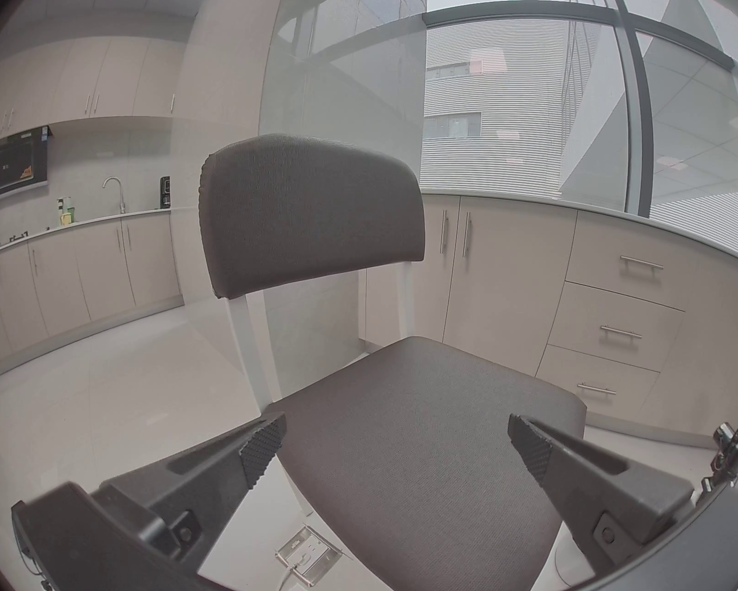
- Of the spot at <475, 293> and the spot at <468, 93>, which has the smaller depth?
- the spot at <475, 293>
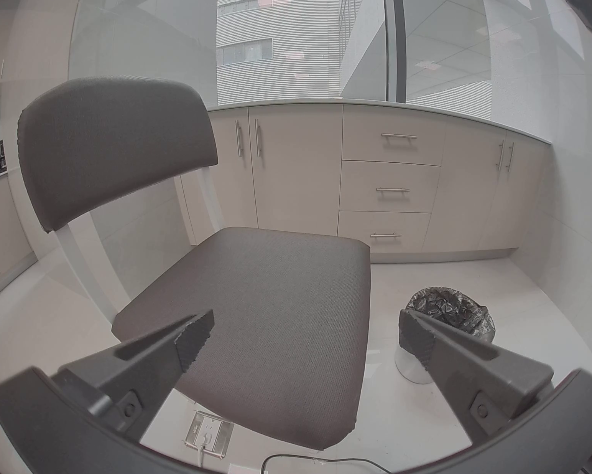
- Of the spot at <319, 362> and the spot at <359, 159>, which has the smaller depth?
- the spot at <319, 362>
